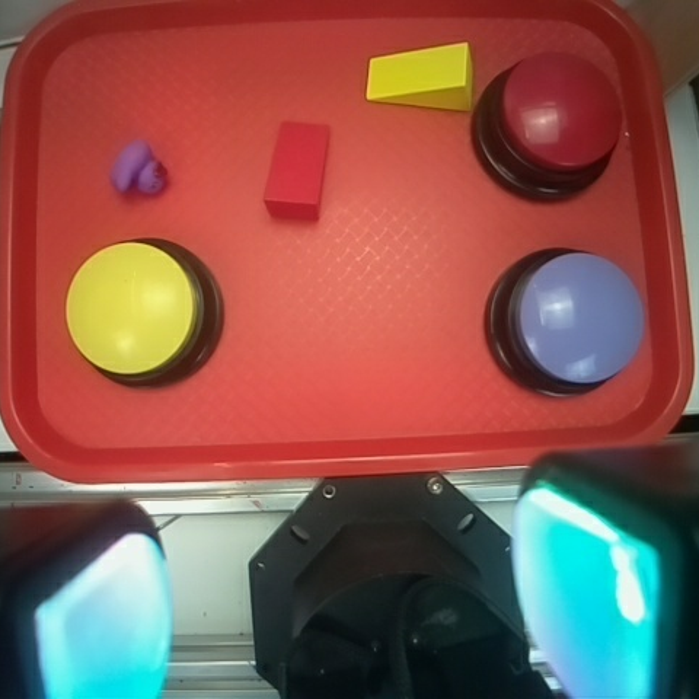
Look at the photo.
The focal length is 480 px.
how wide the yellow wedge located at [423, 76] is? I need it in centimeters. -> 3.2 centimeters
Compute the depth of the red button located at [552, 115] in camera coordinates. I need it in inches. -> 10.1 inches
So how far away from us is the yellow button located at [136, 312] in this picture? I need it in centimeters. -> 26.4 centimeters
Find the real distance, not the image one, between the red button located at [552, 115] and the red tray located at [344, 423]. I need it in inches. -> 8.3 inches
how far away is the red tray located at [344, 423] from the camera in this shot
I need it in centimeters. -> 29.2 centimeters
